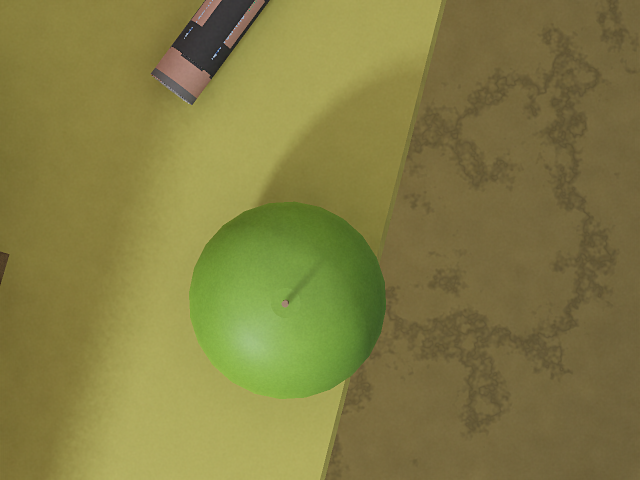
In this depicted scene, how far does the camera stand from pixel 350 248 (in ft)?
1.851

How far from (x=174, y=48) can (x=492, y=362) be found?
807mm

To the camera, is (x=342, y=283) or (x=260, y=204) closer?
(x=342, y=283)

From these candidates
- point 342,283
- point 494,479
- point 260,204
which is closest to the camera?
point 342,283

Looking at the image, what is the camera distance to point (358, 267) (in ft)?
1.847

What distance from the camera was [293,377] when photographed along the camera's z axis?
56.1cm

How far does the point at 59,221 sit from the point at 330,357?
138mm

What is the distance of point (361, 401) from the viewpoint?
1.360 meters

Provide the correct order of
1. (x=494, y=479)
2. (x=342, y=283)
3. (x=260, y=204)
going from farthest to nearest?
(x=494, y=479)
(x=260, y=204)
(x=342, y=283)

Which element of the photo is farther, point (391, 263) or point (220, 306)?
point (391, 263)

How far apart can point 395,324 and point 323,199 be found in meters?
0.747

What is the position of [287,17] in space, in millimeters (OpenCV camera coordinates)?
(-13, -92, 622)

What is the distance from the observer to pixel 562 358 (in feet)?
4.462

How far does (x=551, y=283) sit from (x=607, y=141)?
0.138m

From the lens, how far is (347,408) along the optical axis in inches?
53.53

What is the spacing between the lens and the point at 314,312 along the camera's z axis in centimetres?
55.2

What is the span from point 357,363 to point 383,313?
0.072 feet

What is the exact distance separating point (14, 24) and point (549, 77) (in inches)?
32.03

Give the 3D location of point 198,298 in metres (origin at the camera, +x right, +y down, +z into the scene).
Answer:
(-0.046, 0.022, 0.568)

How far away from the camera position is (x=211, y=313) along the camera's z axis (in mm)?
561

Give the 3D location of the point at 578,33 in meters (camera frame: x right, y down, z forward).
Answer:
(0.234, -0.187, 1.362)

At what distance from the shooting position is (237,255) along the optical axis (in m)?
0.558

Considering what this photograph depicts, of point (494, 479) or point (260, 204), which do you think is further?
point (494, 479)
